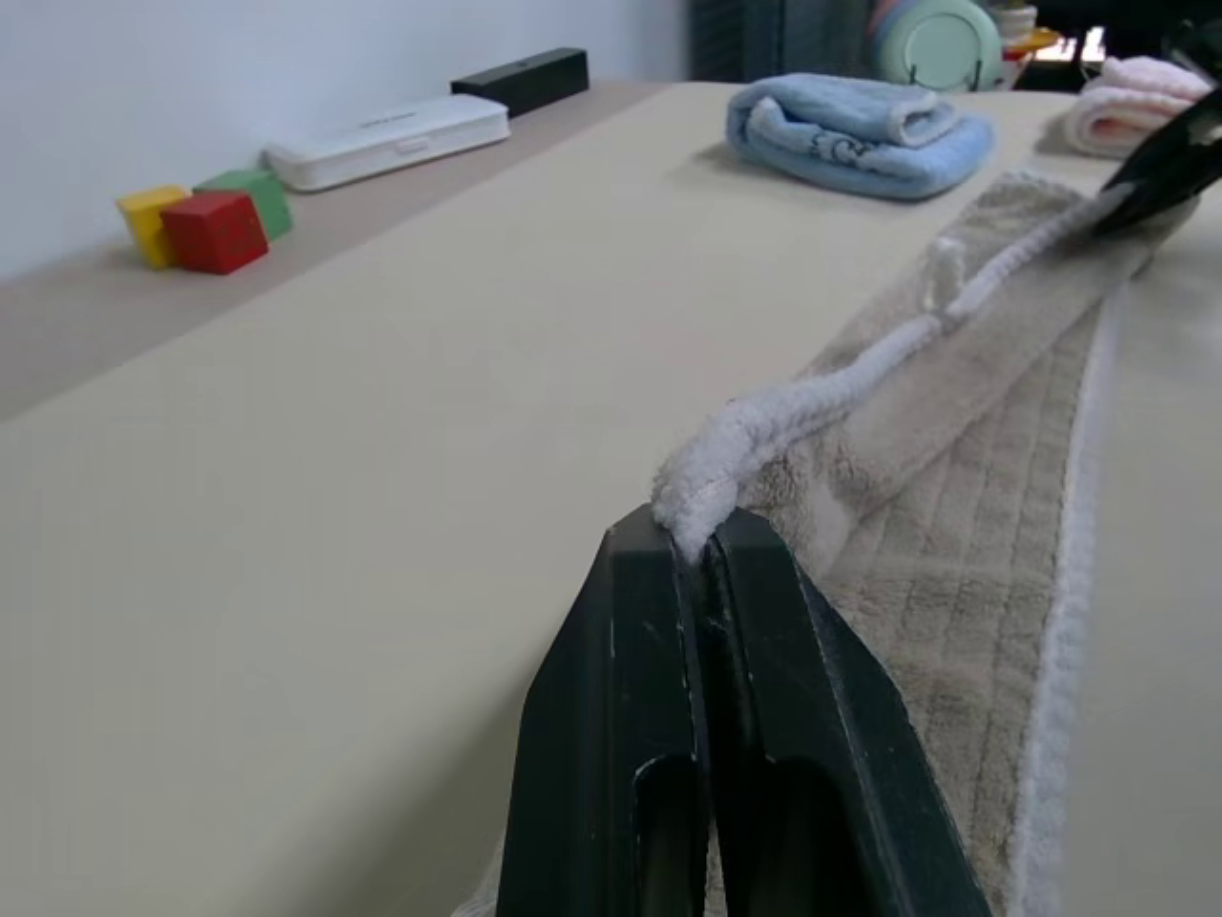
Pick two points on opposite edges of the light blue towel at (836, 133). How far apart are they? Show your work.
Real size ≈ 18.1 cm
Edges: (729, 120), (988, 153)
Apparent size = √((988 - 729)² + (153 - 120)²) = 261 px
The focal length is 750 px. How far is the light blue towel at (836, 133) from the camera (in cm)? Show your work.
Distance = focal length × real size / apparent size = 750 × 18.1 / 261 = 52.0 cm
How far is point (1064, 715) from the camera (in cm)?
17.3
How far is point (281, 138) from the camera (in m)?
0.63
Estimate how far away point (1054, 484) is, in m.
0.24
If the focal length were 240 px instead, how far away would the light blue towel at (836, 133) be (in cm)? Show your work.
Distance = focal length × real size / apparent size = 240 × 18.1 / 261 = 16.6 cm
